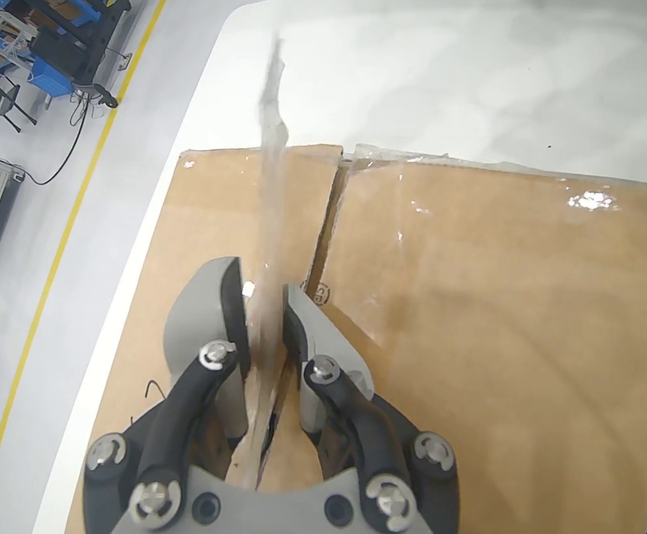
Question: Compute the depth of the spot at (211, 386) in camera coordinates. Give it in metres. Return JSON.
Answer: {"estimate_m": 0.078}

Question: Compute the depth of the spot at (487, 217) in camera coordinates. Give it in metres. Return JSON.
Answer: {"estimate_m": 0.122}

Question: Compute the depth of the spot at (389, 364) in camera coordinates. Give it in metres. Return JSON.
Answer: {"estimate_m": 0.119}

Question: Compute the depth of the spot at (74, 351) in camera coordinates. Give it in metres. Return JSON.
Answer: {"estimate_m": 1.431}

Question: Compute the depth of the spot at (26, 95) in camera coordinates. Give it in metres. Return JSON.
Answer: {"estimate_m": 2.837}

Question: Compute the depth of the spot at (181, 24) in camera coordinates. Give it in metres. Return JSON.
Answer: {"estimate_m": 1.749}

